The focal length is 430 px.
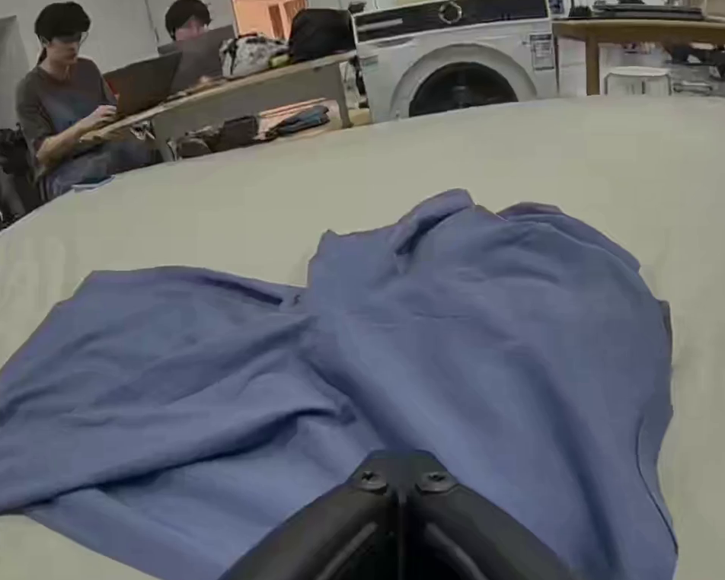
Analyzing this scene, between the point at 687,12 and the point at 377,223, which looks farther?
the point at 687,12

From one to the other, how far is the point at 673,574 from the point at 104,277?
580 mm

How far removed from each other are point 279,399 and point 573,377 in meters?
0.17

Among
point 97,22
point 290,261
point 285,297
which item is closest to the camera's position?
point 285,297

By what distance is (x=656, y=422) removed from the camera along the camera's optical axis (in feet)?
0.57

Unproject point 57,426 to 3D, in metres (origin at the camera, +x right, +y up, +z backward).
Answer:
(-0.236, -0.107, -0.273)

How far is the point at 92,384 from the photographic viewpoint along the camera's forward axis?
1.015 ft

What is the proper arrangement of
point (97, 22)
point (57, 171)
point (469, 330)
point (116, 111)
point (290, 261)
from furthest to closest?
point (97, 22) → point (57, 171) → point (116, 111) → point (290, 261) → point (469, 330)

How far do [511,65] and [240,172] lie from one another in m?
0.84

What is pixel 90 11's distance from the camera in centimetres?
408.2

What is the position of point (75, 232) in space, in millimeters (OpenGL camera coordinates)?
(-588, 107, -758)

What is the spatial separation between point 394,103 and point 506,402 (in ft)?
4.00

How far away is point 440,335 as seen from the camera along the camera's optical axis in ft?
0.81

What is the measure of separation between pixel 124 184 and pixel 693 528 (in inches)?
51.56

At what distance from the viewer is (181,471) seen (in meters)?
0.22

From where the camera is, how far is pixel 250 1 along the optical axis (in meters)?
5.23

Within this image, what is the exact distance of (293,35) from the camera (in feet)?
3.95

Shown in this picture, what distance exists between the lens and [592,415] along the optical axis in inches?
6.88

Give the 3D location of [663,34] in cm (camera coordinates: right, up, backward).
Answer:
(87.6, 74.7, -91.1)

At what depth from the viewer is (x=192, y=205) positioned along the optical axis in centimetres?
69.2

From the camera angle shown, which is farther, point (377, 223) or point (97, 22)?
point (97, 22)

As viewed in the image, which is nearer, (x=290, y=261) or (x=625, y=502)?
(x=625, y=502)

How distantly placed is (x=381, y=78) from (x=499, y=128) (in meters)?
0.63
